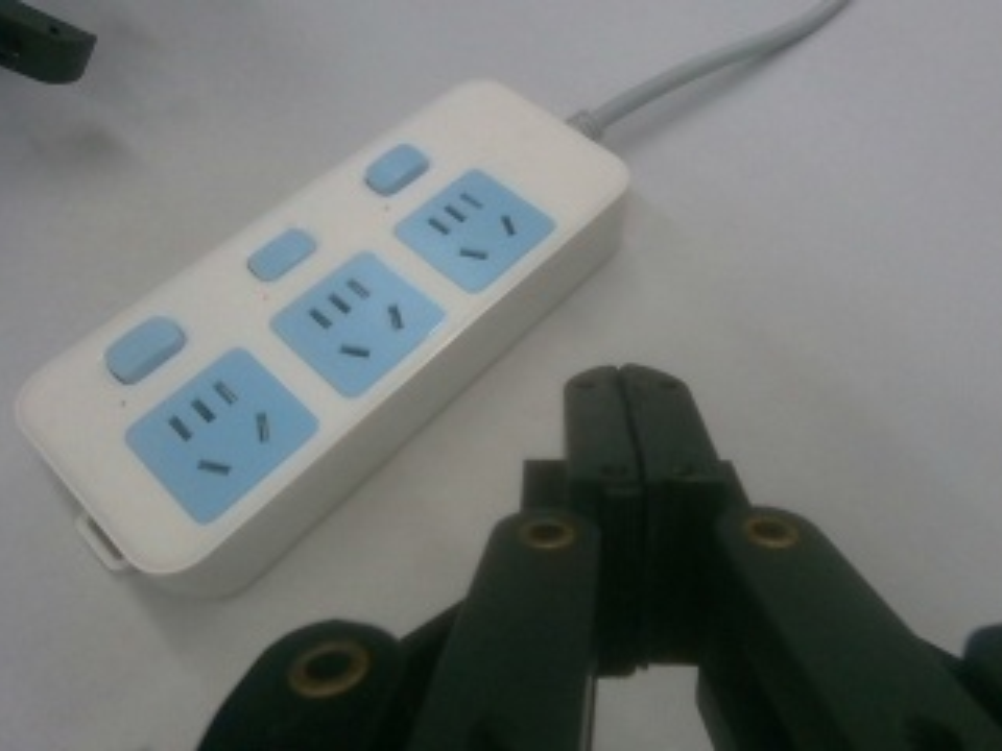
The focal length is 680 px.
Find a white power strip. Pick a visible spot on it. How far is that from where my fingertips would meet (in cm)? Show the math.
Where the fingertips would meet: pixel (613, 414), depth ≈ 11.2 cm
White power strip: pixel (227, 408), depth ≈ 16.3 cm
Ahead = object depth - fingertip depth = 16.3 - 11.2 = 5.1 cm
Right of the fingertips ≈ -8.9 cm
Down from the fingertips ≈ 0.2 cm
Straight-line distance = √(ahead² + right² + down²) = √(5.1² + (-8.9)² + 0.2²) = 10.3 cm
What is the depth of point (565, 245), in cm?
19.2
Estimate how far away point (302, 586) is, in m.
0.172
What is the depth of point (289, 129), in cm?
25.0
